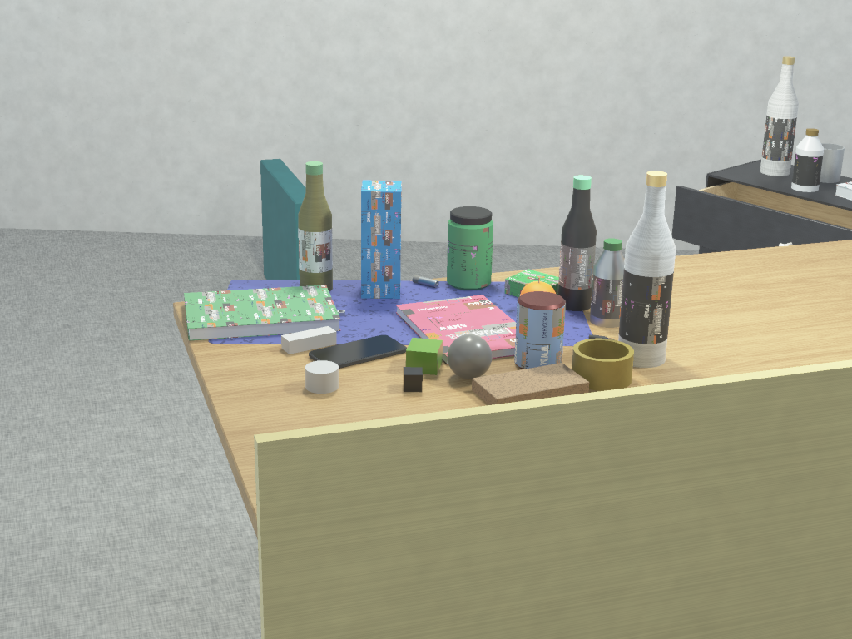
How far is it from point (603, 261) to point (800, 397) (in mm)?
552

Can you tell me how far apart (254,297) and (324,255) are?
153mm

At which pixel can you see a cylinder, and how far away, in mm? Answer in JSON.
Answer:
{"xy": [321, 377], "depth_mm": 1825}

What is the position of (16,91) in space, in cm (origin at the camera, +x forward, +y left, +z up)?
(497.6, 163.4, 91.1)

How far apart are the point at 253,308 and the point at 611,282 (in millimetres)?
601

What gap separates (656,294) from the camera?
6.233ft

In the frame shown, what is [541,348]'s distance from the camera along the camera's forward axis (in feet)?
6.228

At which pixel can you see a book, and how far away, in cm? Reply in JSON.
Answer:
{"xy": [462, 321], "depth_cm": 207.4}

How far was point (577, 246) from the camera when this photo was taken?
212.7 centimetres

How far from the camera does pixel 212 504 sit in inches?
121.69

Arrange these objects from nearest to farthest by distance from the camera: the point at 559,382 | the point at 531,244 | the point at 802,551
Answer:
1. the point at 802,551
2. the point at 559,382
3. the point at 531,244

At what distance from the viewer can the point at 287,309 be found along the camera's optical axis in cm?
209.1

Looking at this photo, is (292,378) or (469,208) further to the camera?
(469,208)

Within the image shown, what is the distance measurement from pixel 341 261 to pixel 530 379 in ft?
10.069

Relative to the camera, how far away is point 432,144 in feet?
16.287

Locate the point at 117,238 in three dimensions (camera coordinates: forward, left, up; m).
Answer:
(5.086, 1.257, 0.331)

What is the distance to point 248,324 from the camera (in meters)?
2.028

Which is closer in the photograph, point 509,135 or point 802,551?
point 802,551

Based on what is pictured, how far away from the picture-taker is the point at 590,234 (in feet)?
6.967
